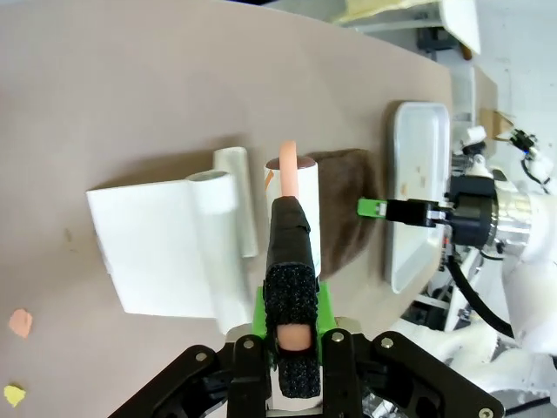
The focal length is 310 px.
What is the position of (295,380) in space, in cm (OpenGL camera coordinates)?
(0.5, -6.6, -12.2)

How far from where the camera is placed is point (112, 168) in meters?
0.202

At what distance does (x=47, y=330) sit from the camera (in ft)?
0.592

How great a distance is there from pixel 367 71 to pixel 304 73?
0.144 m

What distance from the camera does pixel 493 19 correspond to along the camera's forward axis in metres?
2.486

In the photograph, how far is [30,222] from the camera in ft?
0.537

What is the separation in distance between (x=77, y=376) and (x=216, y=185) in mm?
204

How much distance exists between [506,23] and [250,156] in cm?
398.4

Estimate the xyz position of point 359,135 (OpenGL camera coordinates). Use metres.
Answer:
(0.107, 0.127, -0.423)

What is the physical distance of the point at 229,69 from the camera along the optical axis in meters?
0.252

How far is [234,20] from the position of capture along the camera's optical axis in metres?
0.240

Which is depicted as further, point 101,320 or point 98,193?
point 101,320

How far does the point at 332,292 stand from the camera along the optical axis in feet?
1.491

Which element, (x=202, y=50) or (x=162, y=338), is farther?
(x=162, y=338)

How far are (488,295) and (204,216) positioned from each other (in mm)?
3986

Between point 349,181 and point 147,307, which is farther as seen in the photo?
point 349,181

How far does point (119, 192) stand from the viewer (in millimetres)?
187

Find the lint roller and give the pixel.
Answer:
(297, 200)
